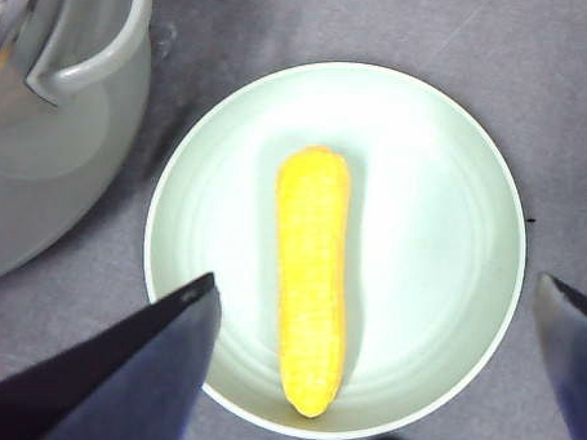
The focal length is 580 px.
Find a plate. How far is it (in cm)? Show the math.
Pixel: (447, 240)
Endpoints: (242, 87), (435, 409)
Size in pixels = √((435 - 242)² + (409 - 87)²) = 375 px
Real size ≈ 20.1 cm
Depth = focal length · real size / size in pixels = 580 · 20.1 / 375 = 31.1 cm
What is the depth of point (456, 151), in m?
0.34
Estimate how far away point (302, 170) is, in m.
0.30
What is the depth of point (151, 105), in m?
0.36
